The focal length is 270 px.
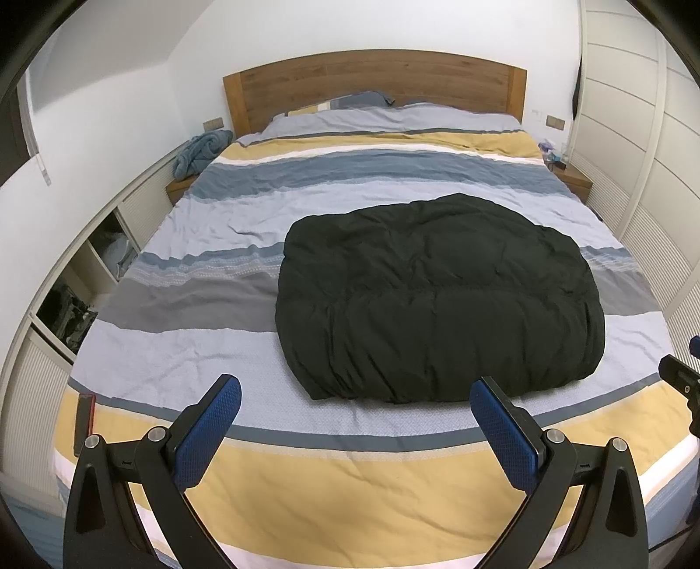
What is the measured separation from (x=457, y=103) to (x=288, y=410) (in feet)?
5.605

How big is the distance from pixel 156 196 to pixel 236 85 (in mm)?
875

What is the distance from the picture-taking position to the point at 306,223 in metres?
0.457

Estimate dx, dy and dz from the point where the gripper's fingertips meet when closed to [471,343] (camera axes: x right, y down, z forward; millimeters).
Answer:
(138, 19, 166)

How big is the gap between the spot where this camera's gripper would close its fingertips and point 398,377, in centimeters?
19.2

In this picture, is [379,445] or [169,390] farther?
[169,390]

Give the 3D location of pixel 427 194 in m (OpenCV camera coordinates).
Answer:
(0.216, -0.312, 0.751)

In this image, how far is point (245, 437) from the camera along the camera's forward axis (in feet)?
1.114

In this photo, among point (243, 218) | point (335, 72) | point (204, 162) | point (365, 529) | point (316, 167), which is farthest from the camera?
point (204, 162)

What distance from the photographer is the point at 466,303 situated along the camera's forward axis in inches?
12.12

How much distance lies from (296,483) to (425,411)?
0.684 ft

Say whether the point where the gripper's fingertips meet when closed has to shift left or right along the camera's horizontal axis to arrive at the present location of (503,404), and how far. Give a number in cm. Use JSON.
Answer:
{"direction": "right", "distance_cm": 5.4}

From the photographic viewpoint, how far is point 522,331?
0.960 ft

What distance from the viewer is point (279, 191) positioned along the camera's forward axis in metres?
0.833

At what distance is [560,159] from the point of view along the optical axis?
1191 millimetres

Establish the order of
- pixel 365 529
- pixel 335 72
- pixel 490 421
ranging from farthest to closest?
pixel 335 72 → pixel 365 529 → pixel 490 421

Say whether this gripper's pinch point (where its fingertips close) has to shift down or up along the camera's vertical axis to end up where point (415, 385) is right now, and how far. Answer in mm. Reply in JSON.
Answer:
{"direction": "down", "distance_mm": 70}

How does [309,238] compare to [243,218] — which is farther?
[243,218]

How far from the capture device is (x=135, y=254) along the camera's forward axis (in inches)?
48.98

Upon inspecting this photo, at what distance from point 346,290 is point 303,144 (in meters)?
1.074

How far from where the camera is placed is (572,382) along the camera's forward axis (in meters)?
0.344

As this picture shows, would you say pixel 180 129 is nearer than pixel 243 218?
No

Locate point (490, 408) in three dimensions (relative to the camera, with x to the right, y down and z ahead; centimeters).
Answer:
(5.1, 4.1, 8.6)

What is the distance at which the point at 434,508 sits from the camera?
26.1cm

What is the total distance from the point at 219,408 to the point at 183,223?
88.6 centimetres

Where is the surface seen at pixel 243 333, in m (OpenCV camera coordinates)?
(-0.206, 0.065, 0.466)

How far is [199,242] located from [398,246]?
0.598 m
